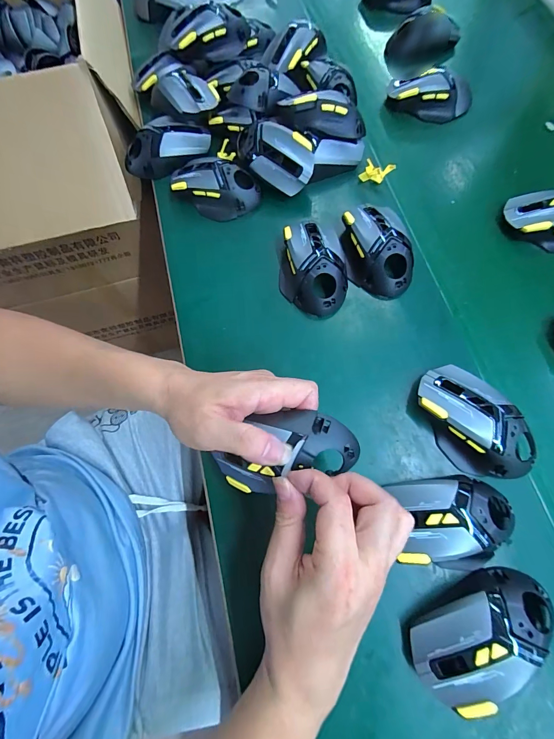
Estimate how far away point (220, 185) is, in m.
0.398
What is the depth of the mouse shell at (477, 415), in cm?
31.4
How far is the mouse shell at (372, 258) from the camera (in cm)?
37.6
